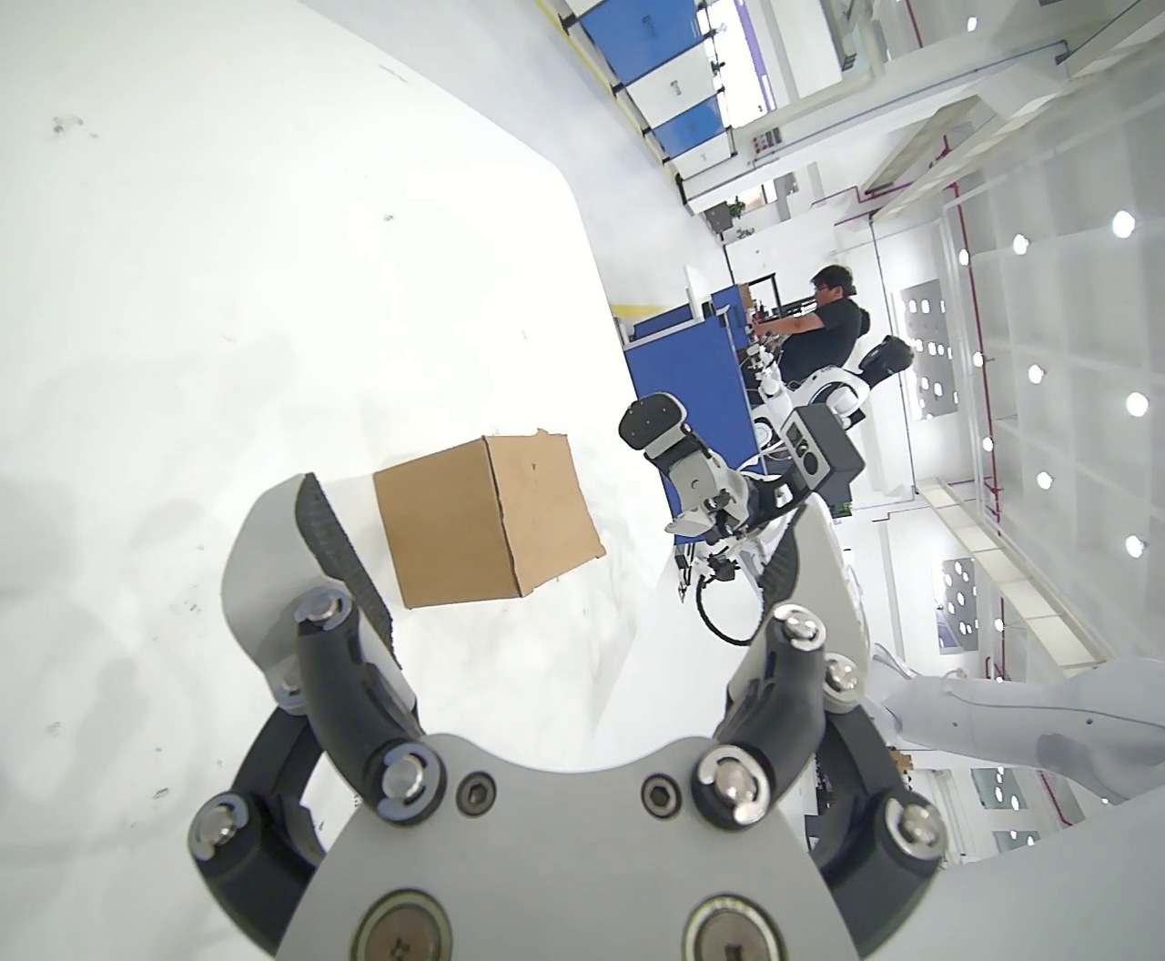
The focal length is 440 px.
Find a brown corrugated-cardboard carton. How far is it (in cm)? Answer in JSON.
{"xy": [487, 519], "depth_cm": 21.3}
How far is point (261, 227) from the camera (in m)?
0.210
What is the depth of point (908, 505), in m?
5.476
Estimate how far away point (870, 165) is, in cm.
506.1
